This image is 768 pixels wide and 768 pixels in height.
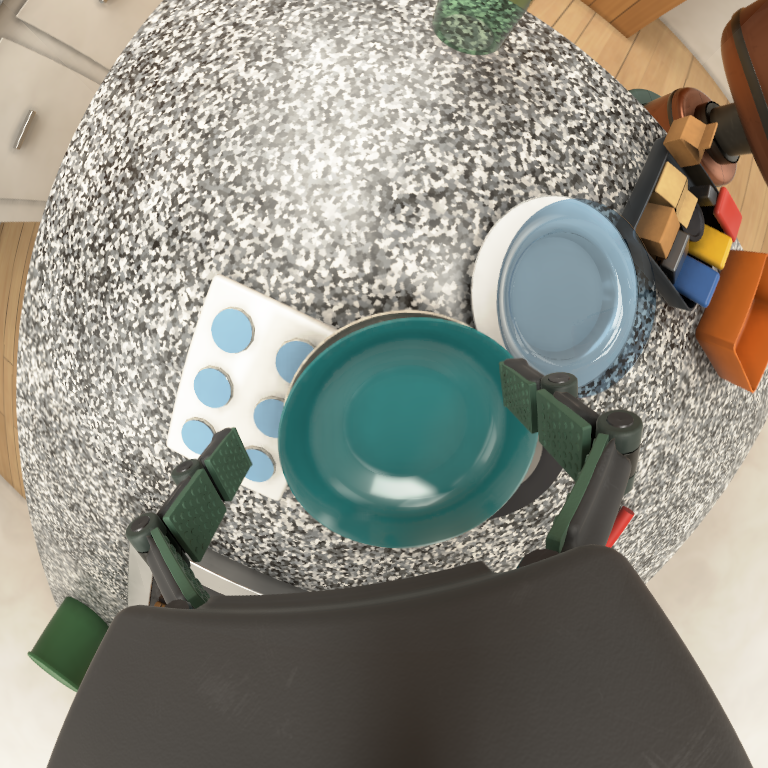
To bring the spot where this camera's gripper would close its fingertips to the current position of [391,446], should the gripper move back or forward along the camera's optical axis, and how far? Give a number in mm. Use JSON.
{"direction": "forward", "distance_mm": 98}

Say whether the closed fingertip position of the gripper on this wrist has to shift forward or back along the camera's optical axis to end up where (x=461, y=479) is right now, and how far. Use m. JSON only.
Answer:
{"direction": "forward", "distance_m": 0.104}

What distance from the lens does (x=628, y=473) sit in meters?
0.081

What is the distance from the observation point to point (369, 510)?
0.880 ft

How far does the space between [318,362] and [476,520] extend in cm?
17.3

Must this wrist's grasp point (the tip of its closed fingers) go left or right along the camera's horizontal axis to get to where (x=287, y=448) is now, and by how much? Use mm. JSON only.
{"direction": "left", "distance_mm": 57}

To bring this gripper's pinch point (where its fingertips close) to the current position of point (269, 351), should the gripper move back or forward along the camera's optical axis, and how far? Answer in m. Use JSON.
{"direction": "forward", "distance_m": 0.093}

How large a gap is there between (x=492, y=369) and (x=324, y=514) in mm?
163

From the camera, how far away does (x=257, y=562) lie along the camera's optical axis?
0.354 m

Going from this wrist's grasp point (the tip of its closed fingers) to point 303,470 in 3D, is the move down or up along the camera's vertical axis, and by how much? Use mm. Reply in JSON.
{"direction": "down", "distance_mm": 46}

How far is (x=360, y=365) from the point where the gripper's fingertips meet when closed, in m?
0.075

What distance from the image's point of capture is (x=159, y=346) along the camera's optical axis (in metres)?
0.265

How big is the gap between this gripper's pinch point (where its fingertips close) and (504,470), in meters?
0.140

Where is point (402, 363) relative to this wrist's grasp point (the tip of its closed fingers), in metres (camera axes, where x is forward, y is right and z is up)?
(0.075, 0.021, 0.031)

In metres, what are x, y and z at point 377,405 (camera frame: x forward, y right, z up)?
(0.255, -0.005, -0.016)

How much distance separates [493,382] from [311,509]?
0.162m

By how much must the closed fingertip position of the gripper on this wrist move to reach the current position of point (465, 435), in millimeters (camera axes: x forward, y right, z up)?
(99, 74, -25)

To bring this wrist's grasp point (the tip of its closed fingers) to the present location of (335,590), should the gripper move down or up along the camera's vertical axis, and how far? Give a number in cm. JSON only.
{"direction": "down", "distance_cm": 1.8}

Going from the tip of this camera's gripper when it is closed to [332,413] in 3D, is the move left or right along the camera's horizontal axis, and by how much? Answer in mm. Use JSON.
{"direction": "left", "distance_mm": 30}

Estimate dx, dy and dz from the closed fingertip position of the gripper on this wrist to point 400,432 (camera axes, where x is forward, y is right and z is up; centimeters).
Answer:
(9.5, 2.1, -2.1)
